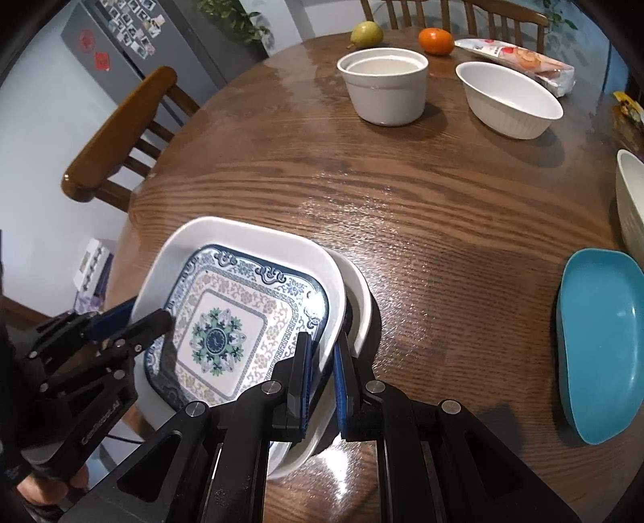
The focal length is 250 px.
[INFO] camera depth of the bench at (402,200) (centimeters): 16.8
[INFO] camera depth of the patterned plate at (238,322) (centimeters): 14.3
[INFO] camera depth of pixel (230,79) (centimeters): 88.5
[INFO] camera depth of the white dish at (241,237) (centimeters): 15.1
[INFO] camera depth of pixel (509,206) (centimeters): 14.2
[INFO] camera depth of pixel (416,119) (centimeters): 19.2
